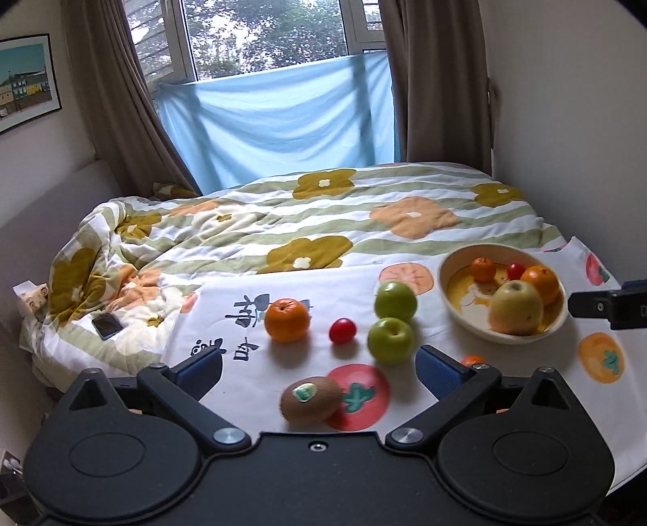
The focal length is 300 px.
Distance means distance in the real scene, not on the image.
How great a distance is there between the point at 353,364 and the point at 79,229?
106.7cm

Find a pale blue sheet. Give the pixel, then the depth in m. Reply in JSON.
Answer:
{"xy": [279, 121], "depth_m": 1.484}

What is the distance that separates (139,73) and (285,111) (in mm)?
881

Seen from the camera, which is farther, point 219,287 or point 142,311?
point 142,311

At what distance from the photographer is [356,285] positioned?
44.9cm

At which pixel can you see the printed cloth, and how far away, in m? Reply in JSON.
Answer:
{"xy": [259, 291], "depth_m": 0.471}

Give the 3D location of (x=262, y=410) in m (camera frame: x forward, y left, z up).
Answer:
(0.306, 0.062, -0.142)

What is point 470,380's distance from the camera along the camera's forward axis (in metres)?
0.086

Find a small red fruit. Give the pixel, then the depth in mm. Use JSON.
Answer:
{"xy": [343, 330], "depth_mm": 357}

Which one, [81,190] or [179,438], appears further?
[81,190]

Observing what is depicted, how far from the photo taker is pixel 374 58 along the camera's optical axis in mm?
1265

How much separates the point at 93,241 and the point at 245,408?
93.8 cm

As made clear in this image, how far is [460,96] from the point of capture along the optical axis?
3.958ft

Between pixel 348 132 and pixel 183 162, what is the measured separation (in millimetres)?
970

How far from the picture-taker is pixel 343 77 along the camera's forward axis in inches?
52.93

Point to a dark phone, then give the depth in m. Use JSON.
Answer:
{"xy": [106, 325], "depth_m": 0.753}

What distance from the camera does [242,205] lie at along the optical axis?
1.219 m

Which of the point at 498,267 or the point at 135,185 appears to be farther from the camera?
the point at 135,185

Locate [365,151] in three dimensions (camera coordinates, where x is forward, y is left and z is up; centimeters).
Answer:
(159.4, -26.5, 73.6)

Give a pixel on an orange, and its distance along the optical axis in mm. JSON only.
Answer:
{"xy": [287, 319], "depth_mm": 362}

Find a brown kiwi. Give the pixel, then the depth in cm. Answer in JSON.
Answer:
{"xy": [310, 399], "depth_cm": 27.2}

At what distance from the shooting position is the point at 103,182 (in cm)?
130.2

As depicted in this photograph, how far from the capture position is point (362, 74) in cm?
132.5
